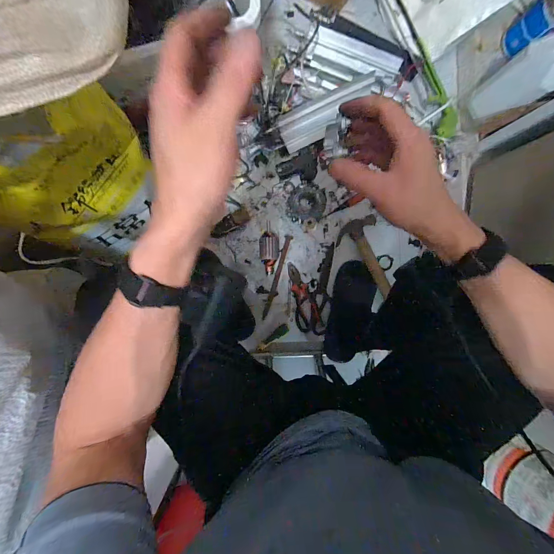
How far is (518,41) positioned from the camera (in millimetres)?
681

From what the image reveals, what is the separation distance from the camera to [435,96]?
0.756 m

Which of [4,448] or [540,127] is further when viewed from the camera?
[540,127]

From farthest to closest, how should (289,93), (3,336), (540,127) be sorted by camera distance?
1. (289,93)
2. (540,127)
3. (3,336)

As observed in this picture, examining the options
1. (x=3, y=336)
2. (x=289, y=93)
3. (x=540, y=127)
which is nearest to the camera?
(x=3, y=336)

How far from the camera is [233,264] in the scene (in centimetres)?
77.5

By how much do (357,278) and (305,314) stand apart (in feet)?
0.586

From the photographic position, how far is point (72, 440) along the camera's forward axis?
243mm

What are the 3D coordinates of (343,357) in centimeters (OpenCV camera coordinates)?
(18.5, 22.4, 76.9)

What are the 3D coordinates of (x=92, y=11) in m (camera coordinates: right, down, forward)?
(-0.130, -0.187, 0.194)

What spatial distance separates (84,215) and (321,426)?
47.5cm

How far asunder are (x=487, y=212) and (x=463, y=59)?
1.517ft

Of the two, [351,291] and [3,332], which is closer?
[3,332]

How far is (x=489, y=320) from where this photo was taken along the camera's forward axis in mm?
292

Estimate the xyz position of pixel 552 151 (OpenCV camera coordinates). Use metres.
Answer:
(0.538, -0.246, 0.538)

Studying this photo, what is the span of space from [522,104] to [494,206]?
0.726 ft

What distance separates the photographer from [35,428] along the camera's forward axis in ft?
0.920

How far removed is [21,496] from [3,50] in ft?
1.271

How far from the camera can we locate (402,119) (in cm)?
24.6

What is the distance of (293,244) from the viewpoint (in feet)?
2.589

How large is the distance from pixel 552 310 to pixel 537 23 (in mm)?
810

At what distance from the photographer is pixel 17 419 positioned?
257mm

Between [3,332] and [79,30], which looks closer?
[79,30]
